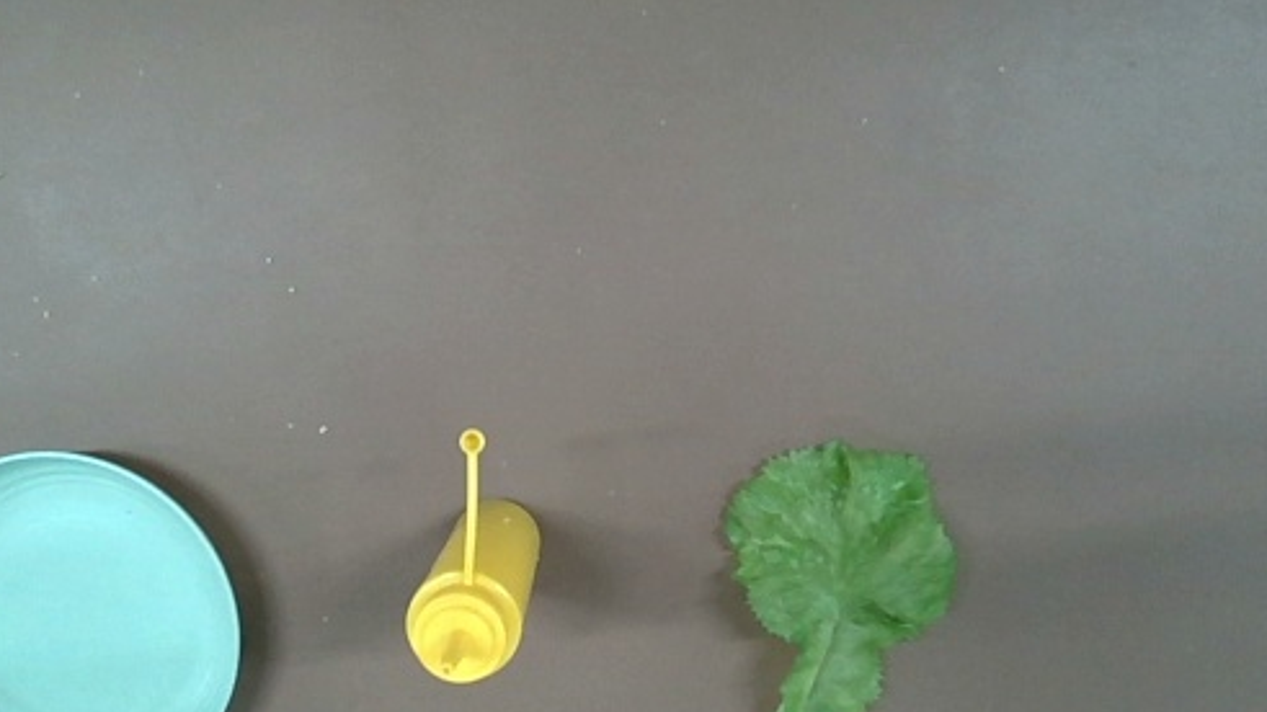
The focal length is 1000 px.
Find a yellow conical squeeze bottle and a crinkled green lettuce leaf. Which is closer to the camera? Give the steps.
Yellow conical squeeze bottle: at (468, 612), depth ≈ 39.7 cm
Crinkled green lettuce leaf: at (845, 561), depth ≈ 53.2 cm
Depths: 39.7 < 53.2
Closer: yellow conical squeeze bottle
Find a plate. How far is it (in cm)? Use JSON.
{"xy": [60, 602], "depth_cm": 56.0}
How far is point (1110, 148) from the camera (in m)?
0.51
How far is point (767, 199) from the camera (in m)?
0.52
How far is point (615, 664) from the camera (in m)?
0.55
